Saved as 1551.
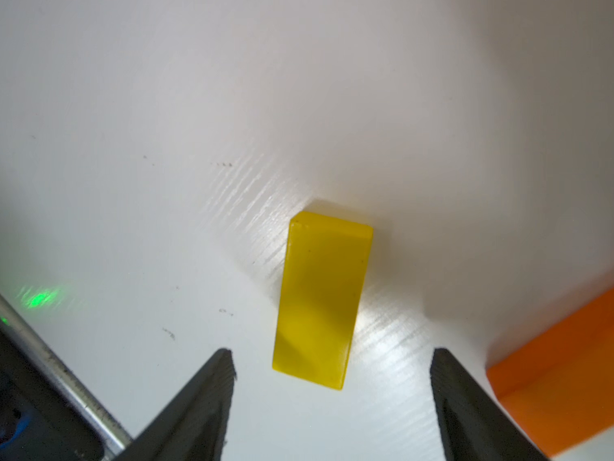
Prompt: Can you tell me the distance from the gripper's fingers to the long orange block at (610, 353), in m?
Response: 0.091 meters

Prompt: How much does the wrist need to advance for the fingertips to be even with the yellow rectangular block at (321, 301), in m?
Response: 0.012 meters

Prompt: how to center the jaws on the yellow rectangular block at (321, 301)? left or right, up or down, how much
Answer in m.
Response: left by 0.002 meters, then up by 0.018 meters

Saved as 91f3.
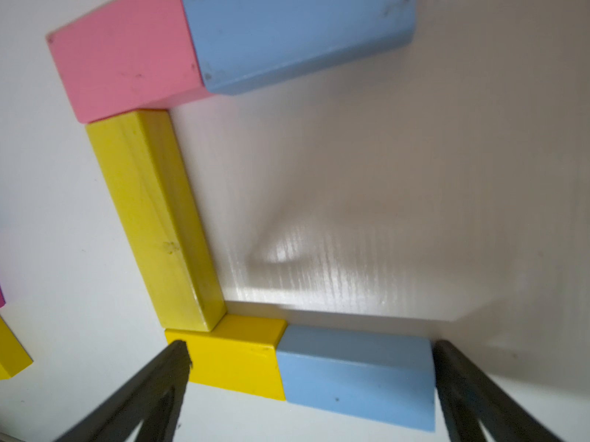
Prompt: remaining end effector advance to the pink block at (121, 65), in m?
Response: 0.031 meters

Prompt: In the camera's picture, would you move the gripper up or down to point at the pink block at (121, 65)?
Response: up

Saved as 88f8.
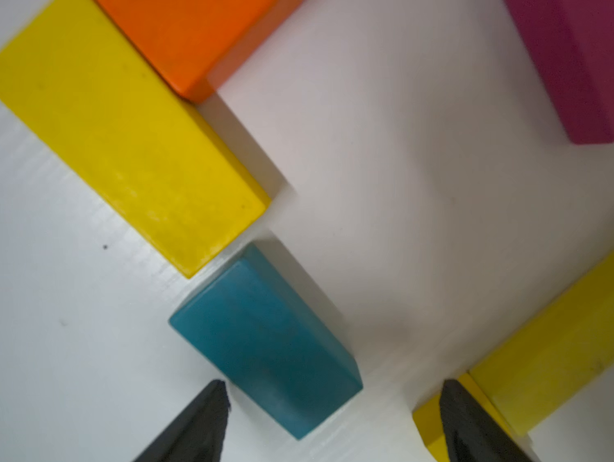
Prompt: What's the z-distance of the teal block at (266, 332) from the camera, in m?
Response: 0.085 meters

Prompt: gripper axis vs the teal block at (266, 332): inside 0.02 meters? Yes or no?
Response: no

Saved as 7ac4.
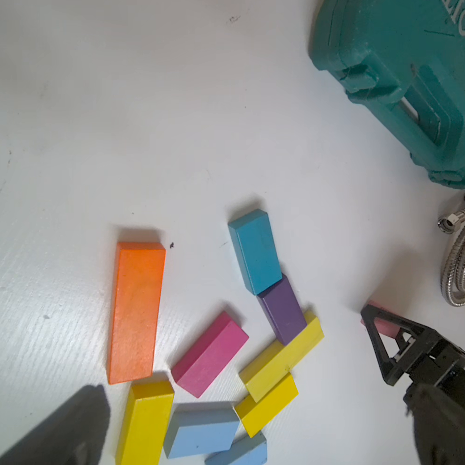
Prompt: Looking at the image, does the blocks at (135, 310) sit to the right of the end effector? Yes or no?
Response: no

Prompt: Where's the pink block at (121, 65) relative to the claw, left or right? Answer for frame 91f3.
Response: left

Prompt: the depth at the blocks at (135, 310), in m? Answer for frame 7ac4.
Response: 0.205 meters

